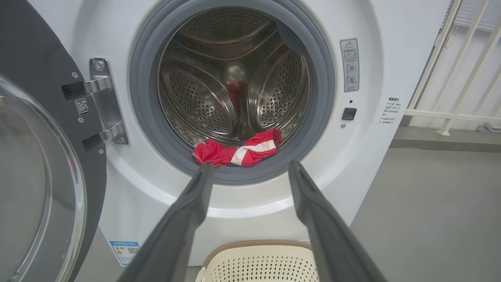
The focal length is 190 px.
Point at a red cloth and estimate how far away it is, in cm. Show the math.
Position in the image: (244, 156)
Endpoints: (195, 158), (278, 144)
Size in the image = sqrt((278 - 195)^2 + (158 - 144)^2) = 84 px
Physical size ≈ 18.2 cm
Distance from the camera = focal length * physical size / size in the image = 190 * 18.2 / 84 = 41.2 cm
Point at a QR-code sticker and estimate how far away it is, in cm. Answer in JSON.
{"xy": [80, 103], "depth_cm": 24.4}
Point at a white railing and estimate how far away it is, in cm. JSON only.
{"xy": [430, 112], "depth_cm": 140.7}
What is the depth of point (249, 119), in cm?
72.2
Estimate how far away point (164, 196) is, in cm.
39.8
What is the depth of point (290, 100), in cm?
67.0
